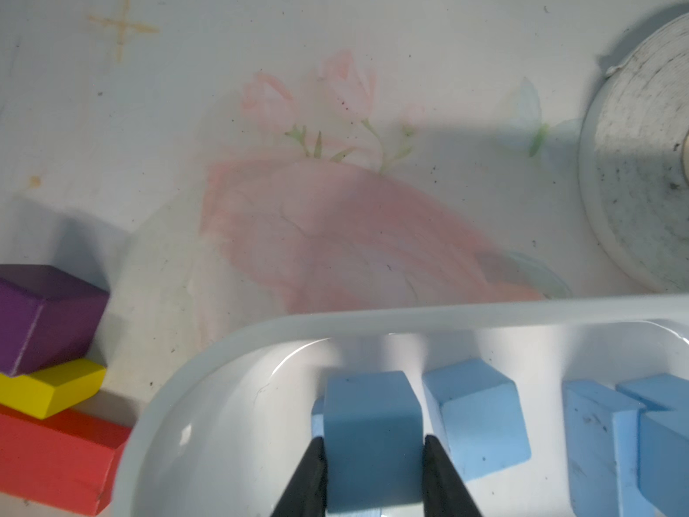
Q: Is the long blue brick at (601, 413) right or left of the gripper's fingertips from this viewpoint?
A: Right.
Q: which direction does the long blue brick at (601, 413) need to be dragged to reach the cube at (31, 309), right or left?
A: Left.
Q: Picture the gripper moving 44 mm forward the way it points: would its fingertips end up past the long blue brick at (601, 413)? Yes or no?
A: Yes.
